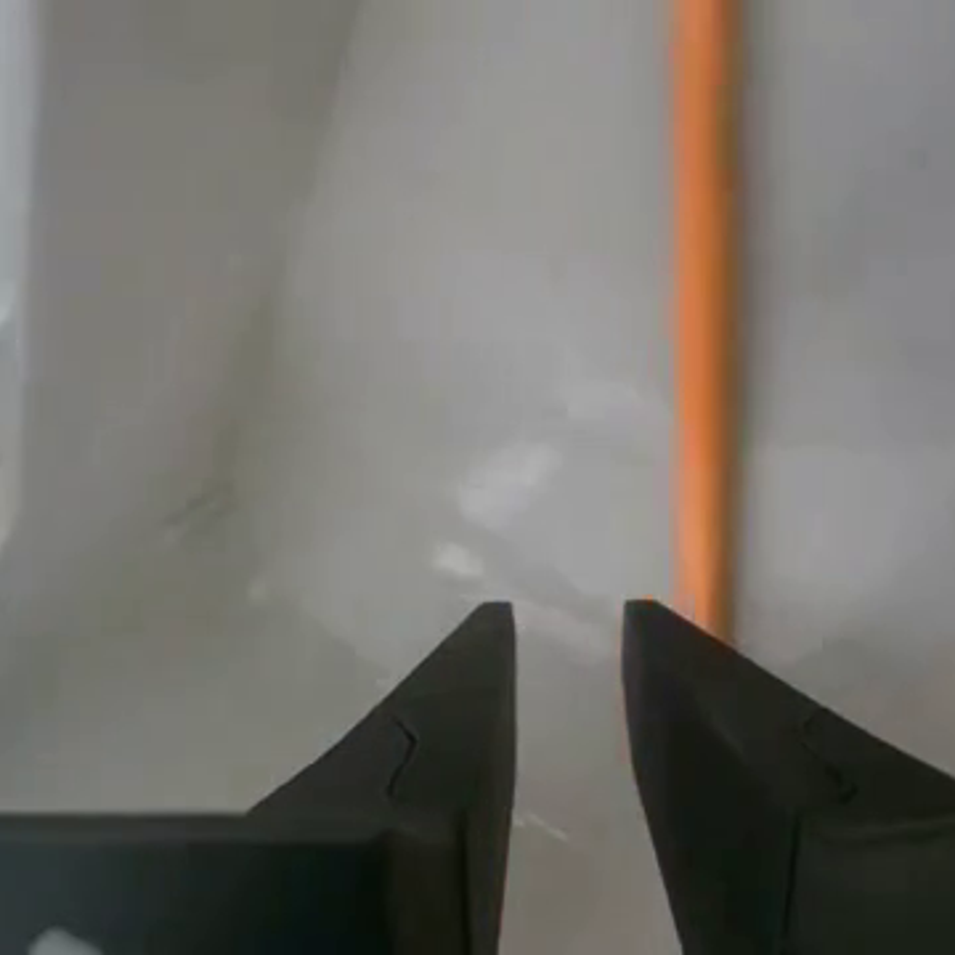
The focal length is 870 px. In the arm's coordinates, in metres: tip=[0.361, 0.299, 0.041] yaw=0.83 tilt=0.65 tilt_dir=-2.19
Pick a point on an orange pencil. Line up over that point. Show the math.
Orange pencil: pixel (701, 317)
Where the gripper would land: (718, 504)
Error right in the picture ≈ -0.006 m
Error up in the picture ≈ 0.029 m
Picture right, in the arm's axes = (cos(yaw), sin(yaw)) = (cos(0.83), sin(0.83)) = (0.675, 0.738)
Picture up, in the arm's axes = (-sin(yaw), cos(yaw)) = (-0.738, 0.675)
Move = error right · picture right + error up · picture up = -0.006 · (0.675, 0.738) + 0.029 · (-0.738, 0.675) = (-0.025, 0.015) m
New position = tip + move = (0.361, 0.299) + (-0.025, 0.015) = (0.336, 0.314) m
Length of the move = √((-0.025)² + 0.015²) = 0.029 m
Lined up before moving (within 0.02 m)? 0.029 ≥ 0.02, so no
